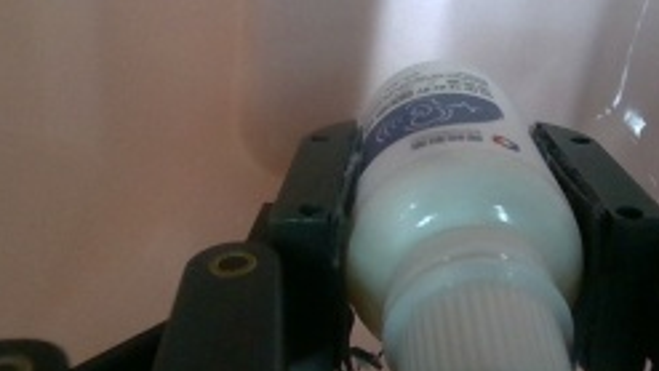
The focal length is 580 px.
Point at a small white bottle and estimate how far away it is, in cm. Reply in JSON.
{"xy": [462, 246], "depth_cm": 6.9}
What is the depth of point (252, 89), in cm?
16.9
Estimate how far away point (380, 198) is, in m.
0.078
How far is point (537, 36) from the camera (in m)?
0.157
